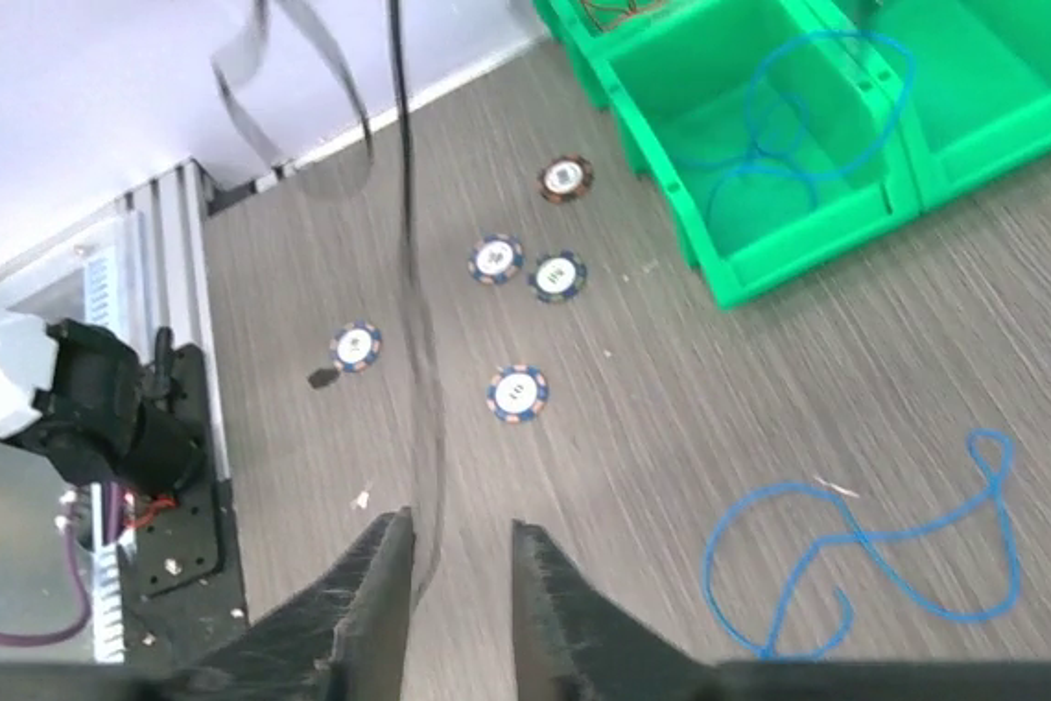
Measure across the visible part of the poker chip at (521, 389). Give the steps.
Real span: about 4.0 cm
Edge pixels: (496, 415), (539, 372)
Span in the image = sqrt((539 - 496)^2 + (415 - 372)^2) = 61 px
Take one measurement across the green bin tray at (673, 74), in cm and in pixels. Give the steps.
Real span: about 12.3 cm
Edge pixels: (655, 182), (867, 77)
Span in the image = sqrt((867 - 655)^2 + (182 - 77)^2) = 237 px
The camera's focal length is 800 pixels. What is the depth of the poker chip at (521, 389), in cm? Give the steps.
Depth = focal length * real span / span in the image = 800 * 4.0 / 61 = 52.5 cm
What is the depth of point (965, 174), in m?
0.433
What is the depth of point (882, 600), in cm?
40.3
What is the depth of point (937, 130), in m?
0.483
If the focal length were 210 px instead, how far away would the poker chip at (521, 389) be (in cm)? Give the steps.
Depth = focal length * real span / span in the image = 210 * 4.0 / 61 = 13.8 cm
